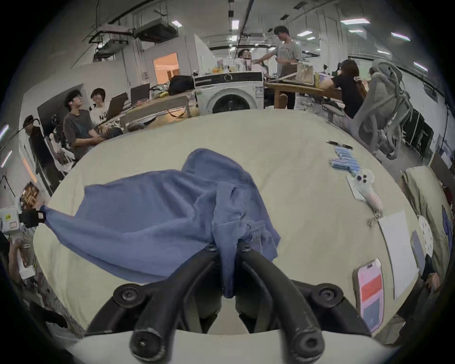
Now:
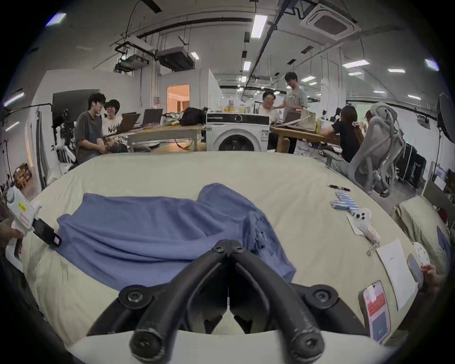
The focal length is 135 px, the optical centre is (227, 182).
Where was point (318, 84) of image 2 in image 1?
[317, 39]
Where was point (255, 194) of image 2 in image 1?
[244, 155]
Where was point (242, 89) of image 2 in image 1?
[234, 48]
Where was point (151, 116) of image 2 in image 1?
[138, 93]
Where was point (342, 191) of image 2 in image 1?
[343, 149]
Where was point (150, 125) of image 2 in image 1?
[139, 102]
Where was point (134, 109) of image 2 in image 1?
[123, 90]
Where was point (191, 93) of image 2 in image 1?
[180, 60]
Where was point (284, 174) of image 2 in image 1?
[278, 130]
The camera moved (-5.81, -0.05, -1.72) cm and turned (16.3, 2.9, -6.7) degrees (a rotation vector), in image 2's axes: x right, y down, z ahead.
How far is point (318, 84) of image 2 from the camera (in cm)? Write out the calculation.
In image 1: (317, 39)
Lens distortion: too large to triangulate
Depth ≈ 472.6 cm
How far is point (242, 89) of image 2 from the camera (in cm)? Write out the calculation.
In image 1: (234, 48)
Lens distortion: too large to triangulate
Depth ≈ 663.7 cm
